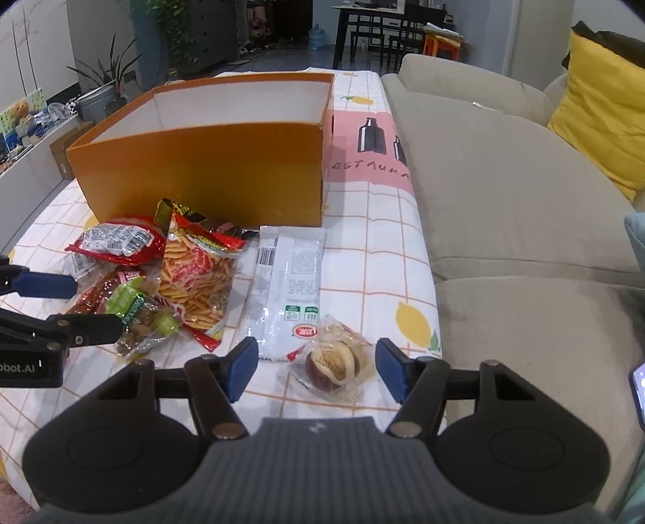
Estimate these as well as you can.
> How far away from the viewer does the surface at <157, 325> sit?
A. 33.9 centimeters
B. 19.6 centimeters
B
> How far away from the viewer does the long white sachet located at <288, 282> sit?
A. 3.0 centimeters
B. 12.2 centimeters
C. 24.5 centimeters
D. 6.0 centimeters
C
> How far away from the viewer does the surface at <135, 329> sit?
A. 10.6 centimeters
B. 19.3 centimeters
B
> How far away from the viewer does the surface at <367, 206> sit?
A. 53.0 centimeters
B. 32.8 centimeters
B
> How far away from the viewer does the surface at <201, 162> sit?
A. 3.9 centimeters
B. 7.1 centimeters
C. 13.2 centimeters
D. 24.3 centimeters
D
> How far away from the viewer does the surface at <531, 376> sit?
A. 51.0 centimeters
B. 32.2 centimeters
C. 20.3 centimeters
C
